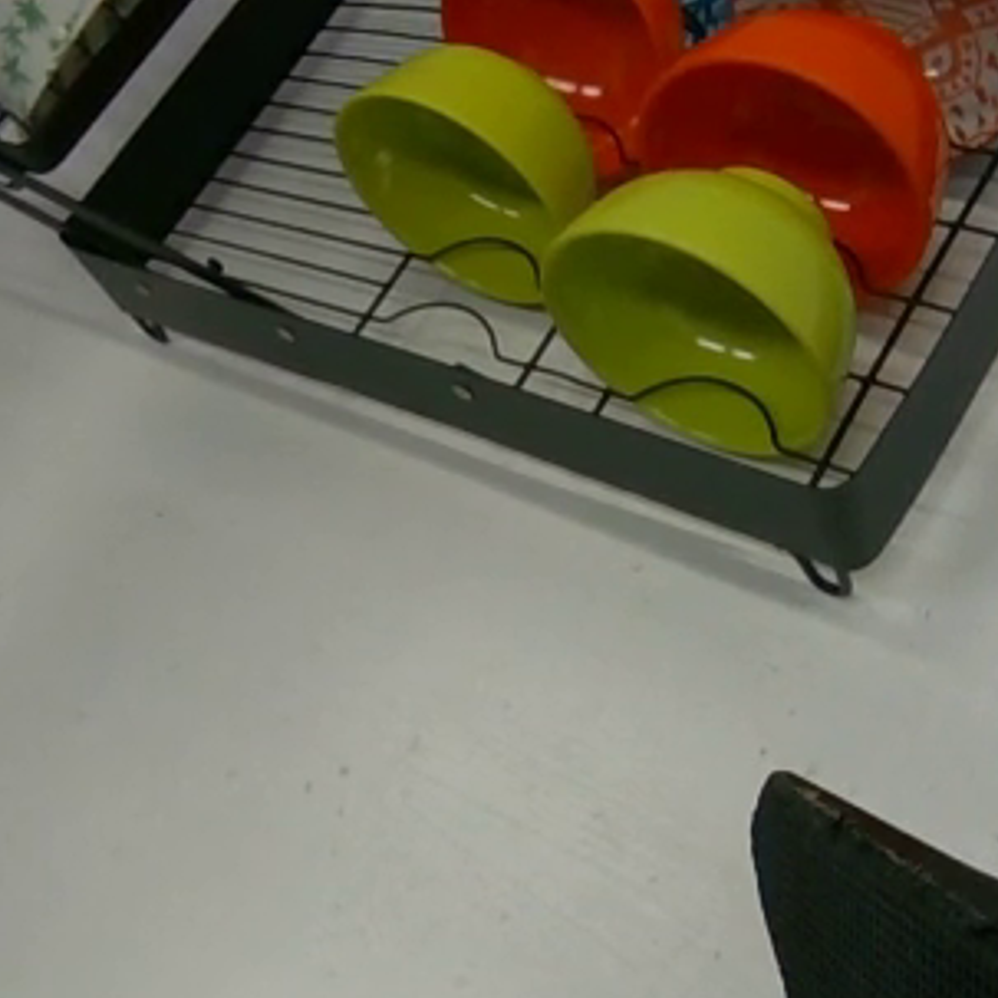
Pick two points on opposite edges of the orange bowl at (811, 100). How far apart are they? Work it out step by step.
Actual size: about 9.4 cm
Edges: (685, 53), (939, 193)
Size in the image = sqrt((939 - 685)^2 + (193 - 53)^2) = 290 px
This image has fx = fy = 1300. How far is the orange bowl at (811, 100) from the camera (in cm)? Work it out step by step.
Depth = focal length * actual size / size in the image = 1300 * 9.4 / 290 = 42.1 cm
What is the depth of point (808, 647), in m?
0.438
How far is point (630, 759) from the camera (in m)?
0.447
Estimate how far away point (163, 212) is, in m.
0.642
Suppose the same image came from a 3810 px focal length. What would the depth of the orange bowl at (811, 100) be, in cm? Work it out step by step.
Depth = focal length * actual size / size in the image = 3810 * 9.4 / 290 = 123.5 cm
